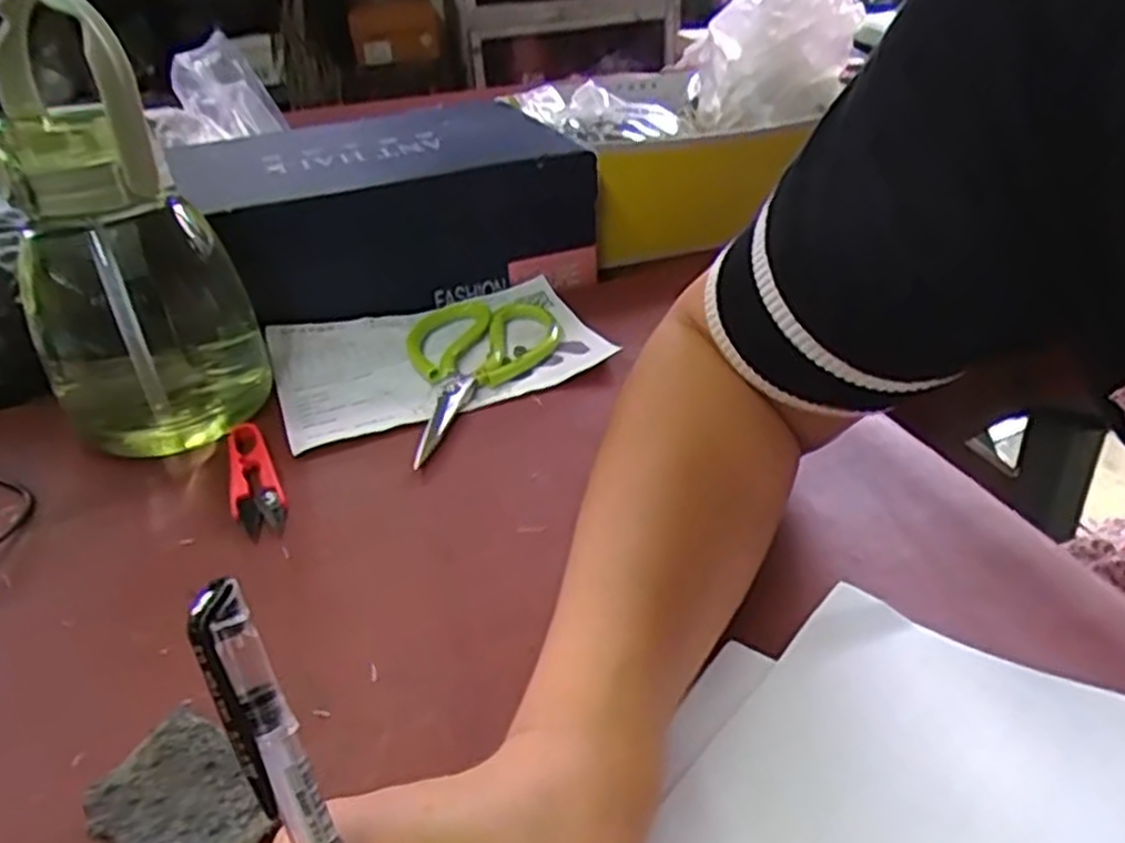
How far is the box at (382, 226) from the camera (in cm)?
68.1
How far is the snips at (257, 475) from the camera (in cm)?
45.5
